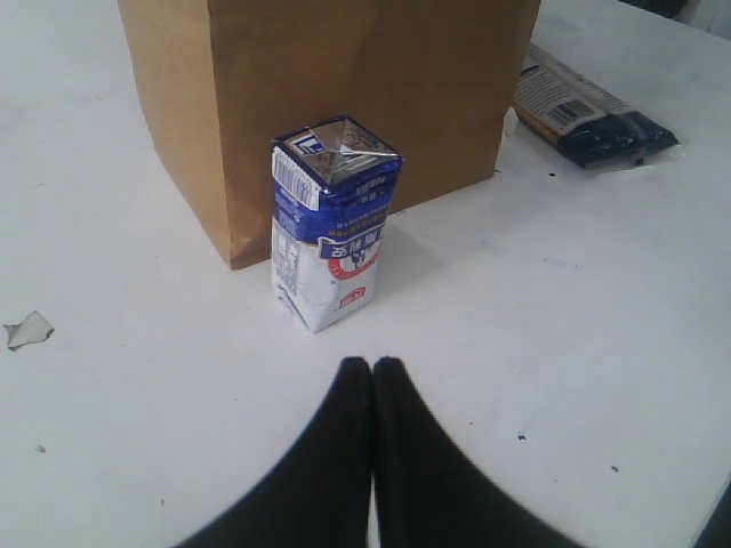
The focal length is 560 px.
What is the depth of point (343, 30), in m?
0.251
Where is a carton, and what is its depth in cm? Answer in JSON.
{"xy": [331, 217], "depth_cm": 24.3}
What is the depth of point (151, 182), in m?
0.392
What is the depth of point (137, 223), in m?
0.358
